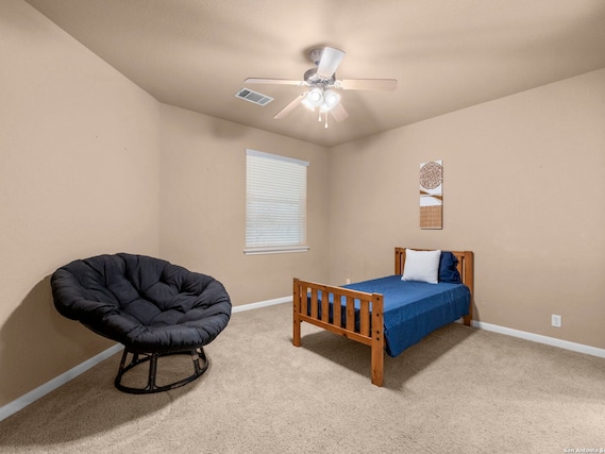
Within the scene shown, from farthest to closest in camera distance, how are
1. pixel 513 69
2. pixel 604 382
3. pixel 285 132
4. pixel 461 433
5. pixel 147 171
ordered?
pixel 285 132
pixel 147 171
pixel 513 69
pixel 604 382
pixel 461 433

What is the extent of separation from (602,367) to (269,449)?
8.66 ft

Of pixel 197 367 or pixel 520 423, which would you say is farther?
pixel 197 367

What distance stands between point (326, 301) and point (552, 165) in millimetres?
2460

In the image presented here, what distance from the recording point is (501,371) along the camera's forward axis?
7.30ft

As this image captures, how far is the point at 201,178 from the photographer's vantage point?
3642 mm

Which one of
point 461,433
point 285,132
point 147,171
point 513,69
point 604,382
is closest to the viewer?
point 461,433

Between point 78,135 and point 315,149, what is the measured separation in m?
3.19

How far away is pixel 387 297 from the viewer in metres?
2.55

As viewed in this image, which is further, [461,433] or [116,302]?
[116,302]

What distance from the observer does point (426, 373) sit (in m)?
2.22

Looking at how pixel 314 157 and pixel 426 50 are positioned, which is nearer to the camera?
pixel 426 50

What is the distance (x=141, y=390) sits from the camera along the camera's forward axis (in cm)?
200

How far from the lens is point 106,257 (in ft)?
7.64

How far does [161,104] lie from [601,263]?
4529 mm

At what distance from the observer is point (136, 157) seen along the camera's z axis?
9.74ft

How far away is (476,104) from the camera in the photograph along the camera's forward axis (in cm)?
318

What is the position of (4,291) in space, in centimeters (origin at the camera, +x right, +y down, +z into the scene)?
(-173, 38, 180)

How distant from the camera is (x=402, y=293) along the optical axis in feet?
8.72

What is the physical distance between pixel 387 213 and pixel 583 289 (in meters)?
2.16

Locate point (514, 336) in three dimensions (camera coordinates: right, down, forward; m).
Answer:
(2.15, 1.11, 2.92)

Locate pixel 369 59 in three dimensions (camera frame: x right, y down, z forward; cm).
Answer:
(54, -135, 237)

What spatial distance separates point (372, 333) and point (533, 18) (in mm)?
2340
